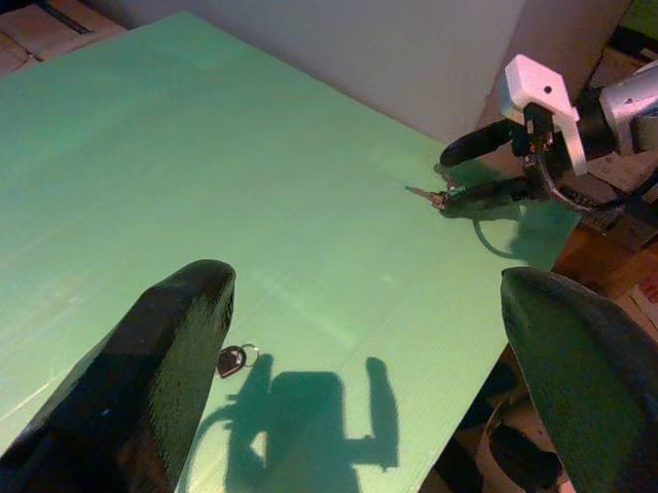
Is point (283, 240) nearer the camera than point (382, 426) is? Answer in JSON. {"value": false}
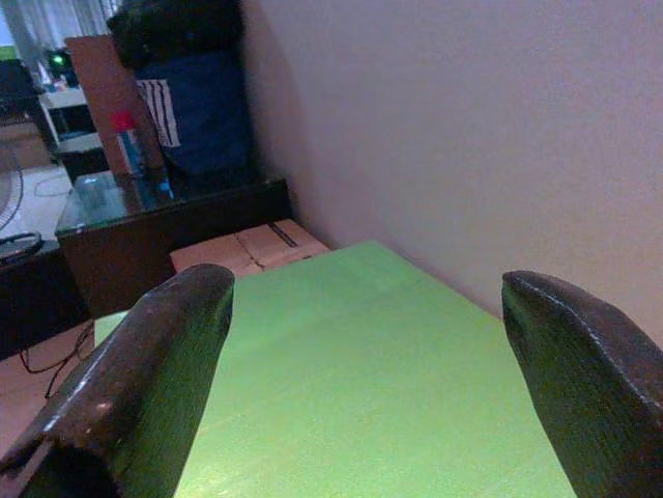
Is point (140, 172) nearer the camera than point (538, 376) is? Answer in JSON. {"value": false}
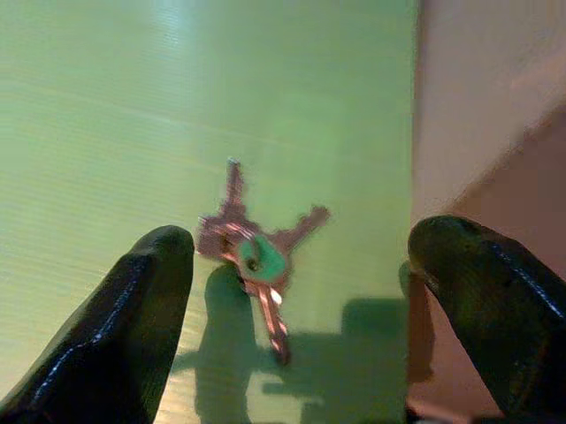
Is point (203, 75) nearer the camera than point (30, 125) is? Answer in JSON. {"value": false}
